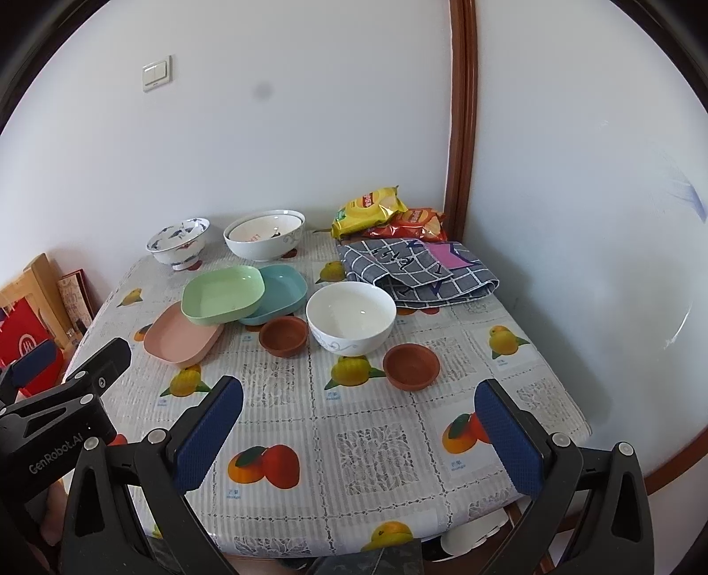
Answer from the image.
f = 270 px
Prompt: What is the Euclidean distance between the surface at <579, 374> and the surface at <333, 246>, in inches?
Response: 24.2

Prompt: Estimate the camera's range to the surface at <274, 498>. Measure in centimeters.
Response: 21.9

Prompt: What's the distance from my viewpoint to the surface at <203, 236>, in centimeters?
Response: 55.4

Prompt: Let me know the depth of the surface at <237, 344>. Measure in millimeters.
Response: 391

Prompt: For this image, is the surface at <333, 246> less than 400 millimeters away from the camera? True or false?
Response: False

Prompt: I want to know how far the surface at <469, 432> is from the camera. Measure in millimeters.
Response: 279

